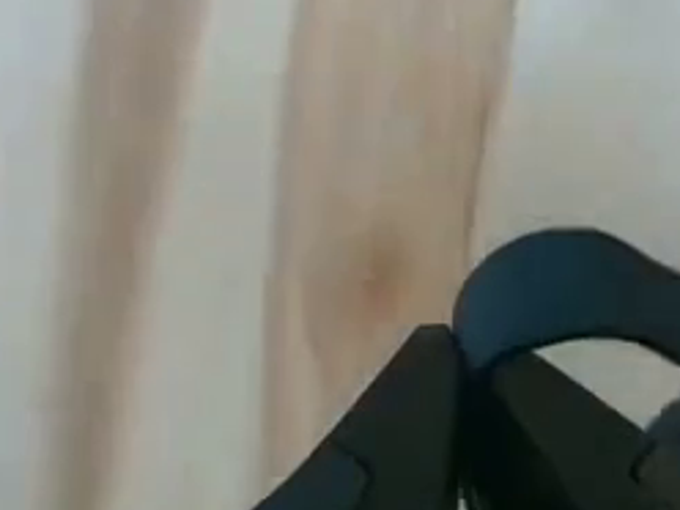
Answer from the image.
(1) I need to know if the spot at (256, 72) is closer than 10 cm to the camera. Yes or no?
Solution: no
(2) Would you say the spot at (632, 431) sits under 10 cm away from the camera? Yes or no?
Solution: yes
(3) How much distance separates the camera from the spot at (500, 508)?
Solution: ~8.8 cm
(4) the depth at the spot at (267, 259)?
Solution: ~18.3 cm
(5) In this image, is the spot at (250, 135) over 43 cm away from the camera? Yes or no?
Solution: no
